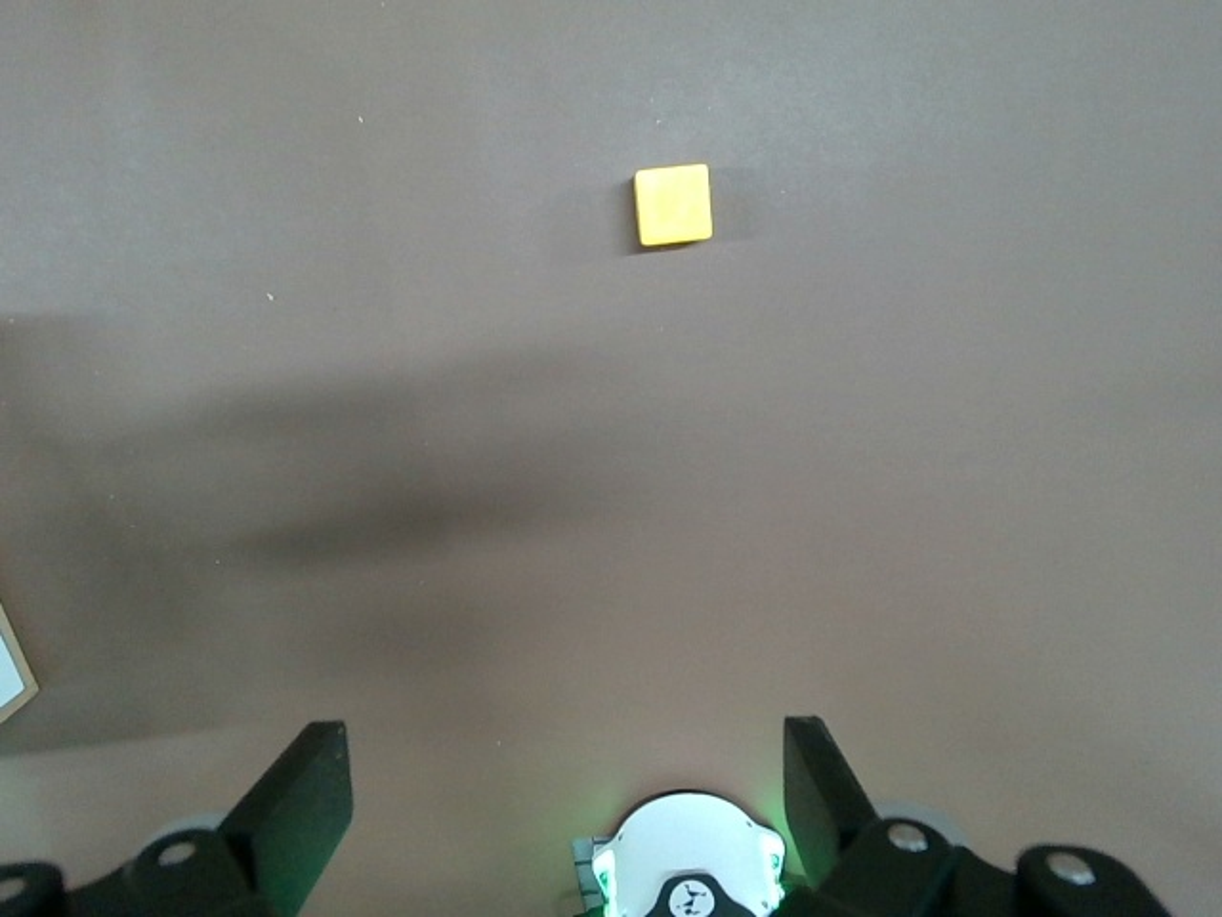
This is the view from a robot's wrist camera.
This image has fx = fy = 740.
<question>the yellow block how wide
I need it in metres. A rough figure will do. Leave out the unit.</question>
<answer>0.05</answer>
